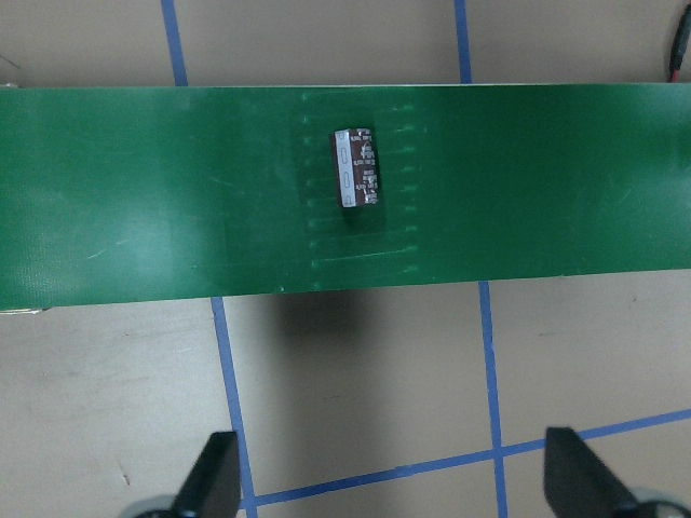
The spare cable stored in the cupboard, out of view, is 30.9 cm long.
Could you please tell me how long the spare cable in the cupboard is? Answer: 30.9 cm
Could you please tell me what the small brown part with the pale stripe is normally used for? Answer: It is normally used to store electrical charge in a circuit.
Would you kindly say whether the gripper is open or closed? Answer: The gripper is open, with its two fingers far apart.
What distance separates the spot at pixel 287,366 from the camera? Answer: 45.2 centimetres.
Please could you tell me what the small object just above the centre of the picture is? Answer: It is an electrolytic capacitor.
